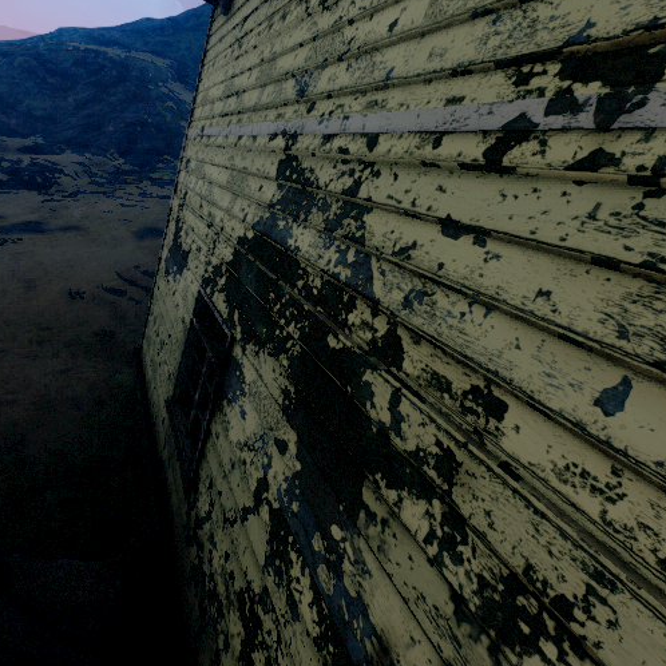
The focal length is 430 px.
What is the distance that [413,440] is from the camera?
5.34ft

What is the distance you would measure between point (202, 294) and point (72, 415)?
441 centimetres

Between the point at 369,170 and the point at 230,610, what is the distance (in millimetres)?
2850

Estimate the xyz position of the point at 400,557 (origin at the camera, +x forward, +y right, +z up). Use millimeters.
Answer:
(1639, 243, -813)

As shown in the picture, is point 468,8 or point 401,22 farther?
point 401,22

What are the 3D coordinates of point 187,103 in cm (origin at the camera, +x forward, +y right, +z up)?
(2877, -1028, 1626)

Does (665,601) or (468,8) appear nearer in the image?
(665,601)

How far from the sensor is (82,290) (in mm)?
11394

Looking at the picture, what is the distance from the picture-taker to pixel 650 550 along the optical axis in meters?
1.01

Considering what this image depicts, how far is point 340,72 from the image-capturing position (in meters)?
2.49

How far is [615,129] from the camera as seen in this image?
113 cm

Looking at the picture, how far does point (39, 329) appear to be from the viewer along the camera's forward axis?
31.3 ft

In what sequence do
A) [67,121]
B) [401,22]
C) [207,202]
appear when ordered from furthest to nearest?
[67,121], [207,202], [401,22]

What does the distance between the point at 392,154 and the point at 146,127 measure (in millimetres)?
27874

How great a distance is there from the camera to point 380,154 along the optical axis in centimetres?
202

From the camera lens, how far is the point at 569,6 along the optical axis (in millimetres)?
1283

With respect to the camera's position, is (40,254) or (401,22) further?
(40,254)

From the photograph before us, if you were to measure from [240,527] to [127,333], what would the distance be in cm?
929

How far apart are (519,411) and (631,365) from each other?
0.33m

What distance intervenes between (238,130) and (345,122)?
2.27m

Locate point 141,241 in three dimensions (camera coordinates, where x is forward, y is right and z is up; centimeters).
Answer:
(1464, -680, 327)

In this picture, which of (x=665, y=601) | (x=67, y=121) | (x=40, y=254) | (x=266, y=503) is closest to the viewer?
(x=665, y=601)

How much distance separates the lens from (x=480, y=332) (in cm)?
144
